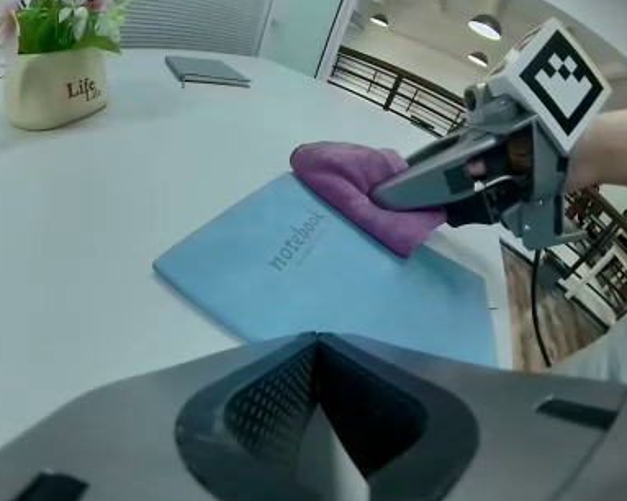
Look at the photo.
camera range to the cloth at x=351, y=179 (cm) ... 19.6
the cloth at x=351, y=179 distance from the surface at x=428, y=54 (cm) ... 463.2
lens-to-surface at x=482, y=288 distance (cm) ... 20.0
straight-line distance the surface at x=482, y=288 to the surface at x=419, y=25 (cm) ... 473.3
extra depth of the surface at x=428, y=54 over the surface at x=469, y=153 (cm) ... 291.8
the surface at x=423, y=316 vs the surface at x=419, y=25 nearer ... surface at x=423, y=316
